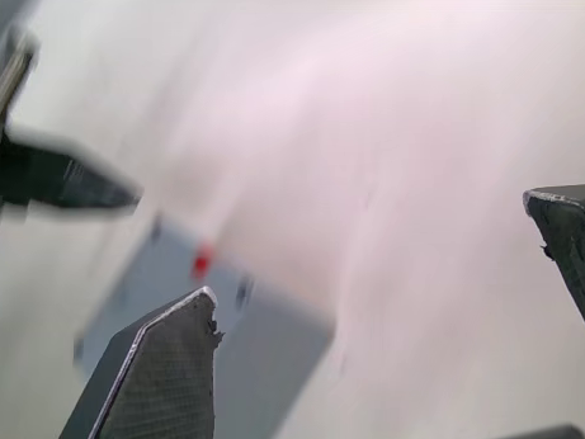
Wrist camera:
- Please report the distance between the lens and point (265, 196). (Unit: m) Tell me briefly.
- Point (265, 196) has a depth from the camera of 0.247 m.
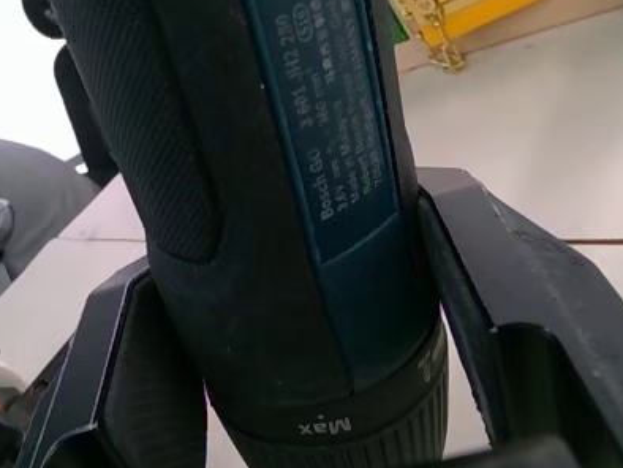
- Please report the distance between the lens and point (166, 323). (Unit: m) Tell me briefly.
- Point (166, 323) has a depth from the camera of 0.079 m.
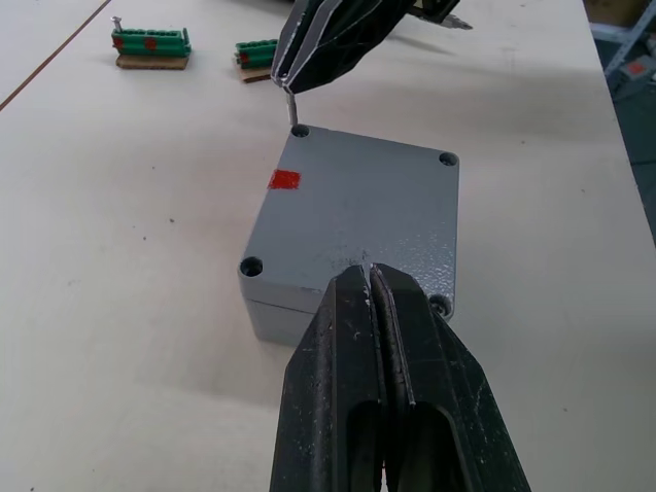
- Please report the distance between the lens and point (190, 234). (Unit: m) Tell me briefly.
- Point (190, 234) has a depth from the camera of 0.199 m.
